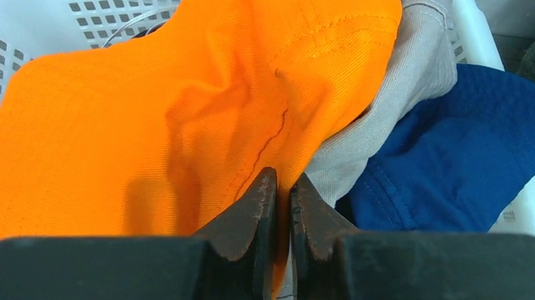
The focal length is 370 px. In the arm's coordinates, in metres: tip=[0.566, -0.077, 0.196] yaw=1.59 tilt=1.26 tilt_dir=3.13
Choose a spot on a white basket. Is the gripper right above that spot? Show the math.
White basket: pixel (47, 5)
Going straight down, the gripper lands at: (280, 178)
Gap right in the image: about -0.160 m
Gap up in the image: about 0.142 m
Image right, in the arm's axes = (cos(yaw), sin(yaw)) = (cos(1.59), sin(1.59)) = (-0.019, 1.000)
Image up, in the arm's axes = (-sin(yaw), cos(yaw)) = (-1.000, -0.019)
Move = gap right * image right + gap up * image up = -0.160 * (-0.019, 1.000) + 0.142 * (-1.000, -0.019) = (-0.139, -0.163) m
New position = tip + move = (0.566, -0.077) + (-0.139, -0.163) = (0.427, -0.240) m
Length of the move = sqrt((-0.139)^2 + (-0.163)^2) = 0.214 m
Lined up (within 0.02 m)? 0.214 >= 0.02, so no
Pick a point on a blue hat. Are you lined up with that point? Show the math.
Blue hat: pixel (477, 138)
Going straight down, the gripper lands at: (280, 178)
Gap right in the image: about 0.119 m
Gap up in the image: about 0.038 m
Image right, in the arm's axes = (cos(yaw), sin(yaw)) = (cos(1.59), sin(1.59)) = (-0.019, 1.000)
Image up, in the arm's axes = (-sin(yaw), cos(yaw)) = (-1.000, -0.019)
Move = gap right * image right + gap up * image up = 0.119 * (-0.019, 1.000) + 0.038 * (-1.000, -0.019) = (-0.040, 0.118) m
New position = tip + move = (0.566, -0.077) + (-0.040, 0.118) = (0.526, 0.041) m
Length of the move = sqrt((-0.040)^2 + 0.118^2) = 0.125 m
Lined up (within 0.02 m)? 0.125 >= 0.02, so no
